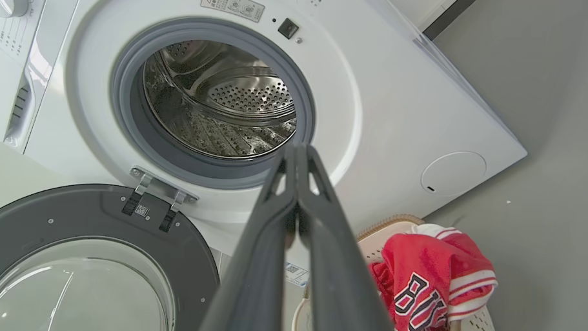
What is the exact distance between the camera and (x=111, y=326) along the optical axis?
22.06 inches

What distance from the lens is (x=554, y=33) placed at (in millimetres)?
652

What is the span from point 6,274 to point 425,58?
27.89 inches

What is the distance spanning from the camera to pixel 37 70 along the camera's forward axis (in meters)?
0.471

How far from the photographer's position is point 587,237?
0.457m

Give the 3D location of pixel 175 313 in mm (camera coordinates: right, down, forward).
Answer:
(-218, 271, 609)

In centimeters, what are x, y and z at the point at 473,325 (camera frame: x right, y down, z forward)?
(23.3, 20.7, 43.0)

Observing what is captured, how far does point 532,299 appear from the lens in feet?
1.574

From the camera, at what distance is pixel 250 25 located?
427mm

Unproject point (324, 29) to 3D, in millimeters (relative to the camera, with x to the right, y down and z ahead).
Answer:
(40, -180, 407)

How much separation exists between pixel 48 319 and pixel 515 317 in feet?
2.368

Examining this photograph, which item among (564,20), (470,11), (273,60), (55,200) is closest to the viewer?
(273,60)

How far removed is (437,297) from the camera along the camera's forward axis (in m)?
0.396

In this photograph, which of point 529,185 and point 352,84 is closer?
point 352,84

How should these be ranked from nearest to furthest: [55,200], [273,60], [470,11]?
[273,60] < [55,200] < [470,11]

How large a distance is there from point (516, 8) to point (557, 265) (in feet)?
2.137

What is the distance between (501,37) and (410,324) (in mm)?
741

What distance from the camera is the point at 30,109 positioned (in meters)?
0.513

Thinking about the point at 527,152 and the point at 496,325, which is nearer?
the point at 496,325

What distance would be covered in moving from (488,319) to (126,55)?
0.653m

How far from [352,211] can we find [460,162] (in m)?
0.220

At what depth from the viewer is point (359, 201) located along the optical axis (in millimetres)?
634

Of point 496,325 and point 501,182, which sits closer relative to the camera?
point 496,325
